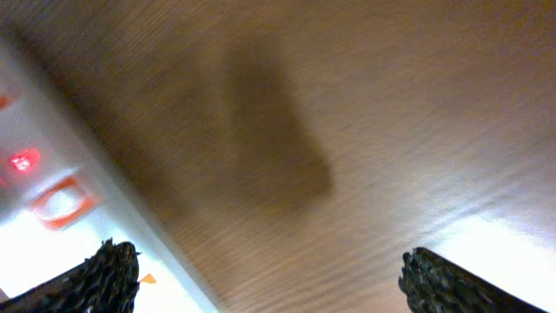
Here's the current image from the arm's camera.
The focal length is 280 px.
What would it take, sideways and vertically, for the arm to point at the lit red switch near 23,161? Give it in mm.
left by 108, then up by 19

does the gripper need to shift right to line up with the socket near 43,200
nope

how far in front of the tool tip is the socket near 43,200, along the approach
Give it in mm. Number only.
29

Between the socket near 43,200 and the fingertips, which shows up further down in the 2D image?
the fingertips

